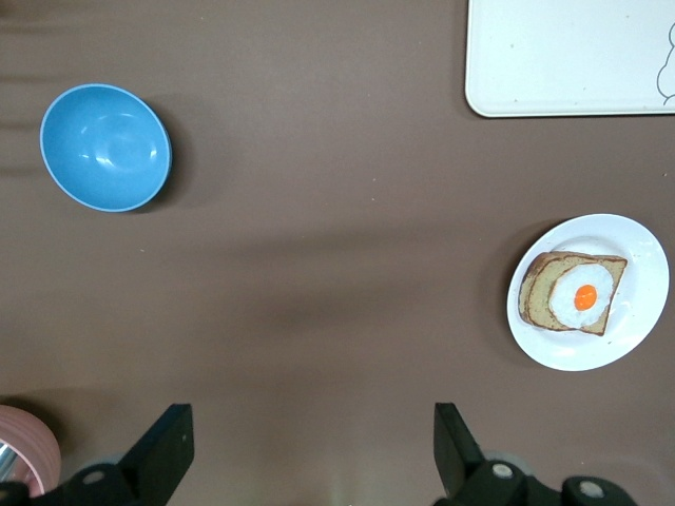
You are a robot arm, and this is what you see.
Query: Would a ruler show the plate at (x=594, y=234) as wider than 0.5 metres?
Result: No
